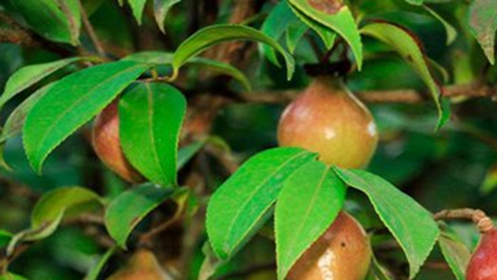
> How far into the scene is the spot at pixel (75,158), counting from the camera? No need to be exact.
0.98 m
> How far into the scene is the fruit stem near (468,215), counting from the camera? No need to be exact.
0.64 m
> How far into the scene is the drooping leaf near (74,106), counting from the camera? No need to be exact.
0.63 m
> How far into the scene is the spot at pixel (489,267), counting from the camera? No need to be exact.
0.63 m
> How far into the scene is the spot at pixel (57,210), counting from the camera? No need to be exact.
0.75 m
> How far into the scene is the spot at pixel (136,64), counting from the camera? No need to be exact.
0.65 m
